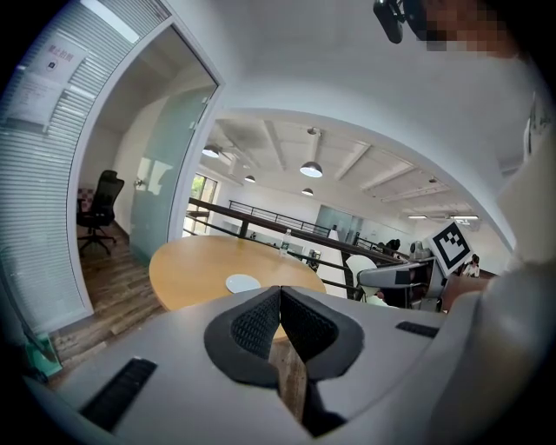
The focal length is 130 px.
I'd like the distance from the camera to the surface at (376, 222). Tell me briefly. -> From the lens, the surface at (376, 222) is about 6.23 meters away.
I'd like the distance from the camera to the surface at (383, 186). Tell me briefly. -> From the lens, the surface at (383, 186) is about 5.17 meters away.
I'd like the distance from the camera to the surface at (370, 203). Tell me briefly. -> From the lens, the surface at (370, 203) is about 6.25 meters away.
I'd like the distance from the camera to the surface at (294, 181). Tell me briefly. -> From the lens, the surface at (294, 181) is about 6.72 meters away.
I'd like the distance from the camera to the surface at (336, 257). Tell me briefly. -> From the lens, the surface at (336, 257) is about 4.48 meters away.
